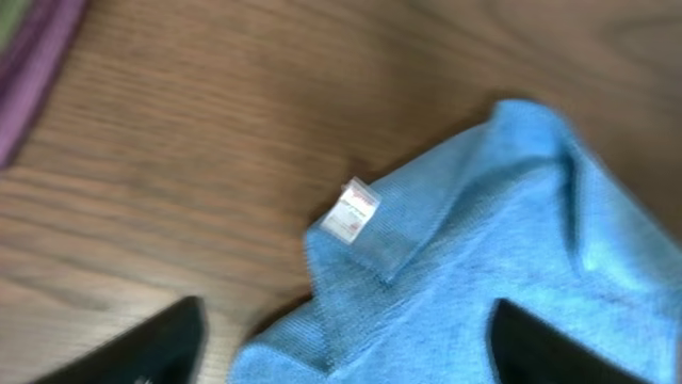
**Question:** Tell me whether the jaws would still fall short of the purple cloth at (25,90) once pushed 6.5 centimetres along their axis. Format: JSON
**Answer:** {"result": true}

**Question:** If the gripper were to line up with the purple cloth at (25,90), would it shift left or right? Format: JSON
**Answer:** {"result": "left"}

